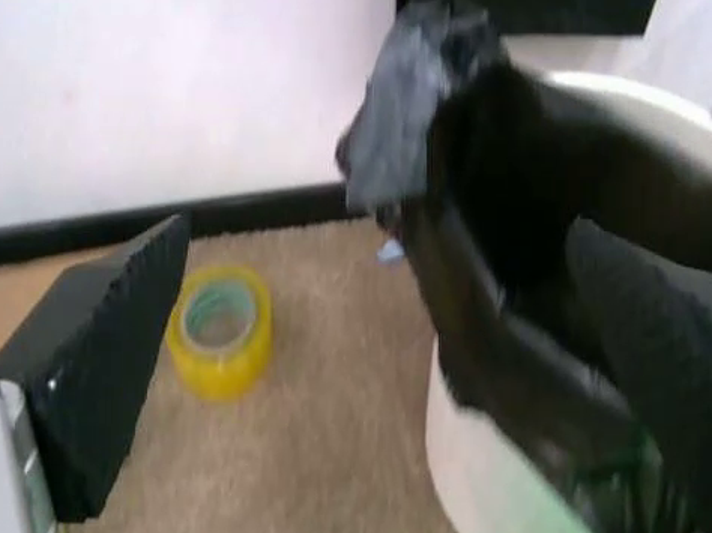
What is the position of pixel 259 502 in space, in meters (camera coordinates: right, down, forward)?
(-0.098, 0.177, 0.494)

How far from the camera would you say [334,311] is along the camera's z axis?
0.623 meters

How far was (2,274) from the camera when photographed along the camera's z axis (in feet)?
1.784

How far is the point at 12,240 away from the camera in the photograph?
60.6 cm

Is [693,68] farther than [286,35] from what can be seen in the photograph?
Yes

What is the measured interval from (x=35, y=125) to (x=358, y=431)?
0.445m

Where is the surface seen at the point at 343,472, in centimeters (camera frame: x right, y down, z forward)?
(-1.4, 15.9, 51.1)

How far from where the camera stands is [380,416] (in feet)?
1.797

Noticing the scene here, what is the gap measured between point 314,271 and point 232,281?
116 millimetres

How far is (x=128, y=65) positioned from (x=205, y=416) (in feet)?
0.994

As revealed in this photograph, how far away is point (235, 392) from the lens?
55.5 cm

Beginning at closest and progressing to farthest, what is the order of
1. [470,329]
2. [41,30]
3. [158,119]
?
[470,329] < [41,30] < [158,119]

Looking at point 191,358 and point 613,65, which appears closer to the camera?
point 191,358

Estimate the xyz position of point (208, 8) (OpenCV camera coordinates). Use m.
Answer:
(-0.157, -0.205, 0.499)

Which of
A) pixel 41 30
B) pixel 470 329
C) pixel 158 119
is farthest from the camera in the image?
pixel 158 119

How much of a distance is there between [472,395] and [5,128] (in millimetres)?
541

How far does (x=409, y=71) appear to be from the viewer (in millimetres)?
299

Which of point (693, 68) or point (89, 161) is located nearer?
point (89, 161)

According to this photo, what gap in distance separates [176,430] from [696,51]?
0.766m

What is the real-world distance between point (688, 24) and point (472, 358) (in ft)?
1.876

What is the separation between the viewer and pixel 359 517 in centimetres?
48.2

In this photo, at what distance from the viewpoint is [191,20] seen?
502mm

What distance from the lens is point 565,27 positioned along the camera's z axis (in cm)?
56.7
